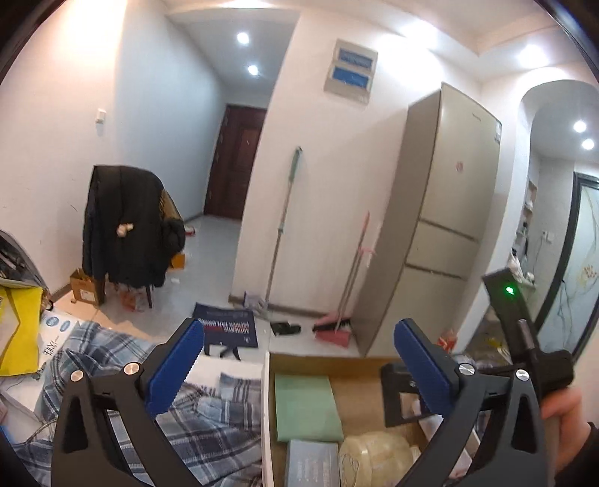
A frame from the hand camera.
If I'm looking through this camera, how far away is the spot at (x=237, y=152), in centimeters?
366.0 centimeters
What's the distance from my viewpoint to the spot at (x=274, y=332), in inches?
57.9 inches
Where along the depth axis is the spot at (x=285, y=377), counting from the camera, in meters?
0.250 meters
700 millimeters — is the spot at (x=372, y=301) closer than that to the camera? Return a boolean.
false
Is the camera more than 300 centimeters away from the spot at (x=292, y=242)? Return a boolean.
false
